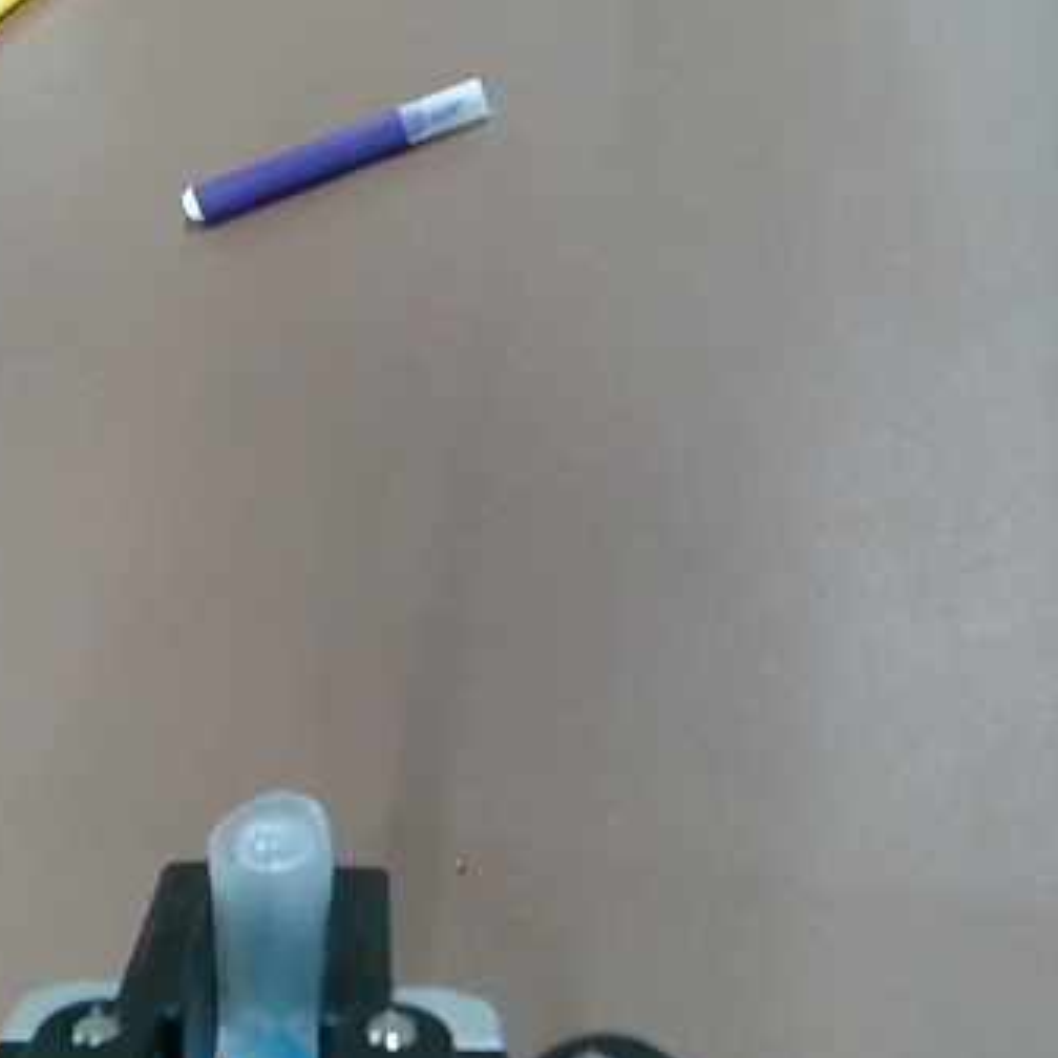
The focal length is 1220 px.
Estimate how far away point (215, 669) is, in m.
0.401
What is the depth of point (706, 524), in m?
0.381
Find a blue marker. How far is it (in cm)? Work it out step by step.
Location: (458, 105)
Edges: (187, 210), (484, 95)
Apparent size = √((484 − 187)² + (210 − 95)²) = 318 px
Real size ≈ 13.0 cm
Depth = focal length × real size ÷ apparent size = 1220 × 13.0 ÷ 318 = 49.9 cm
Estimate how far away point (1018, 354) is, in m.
0.381
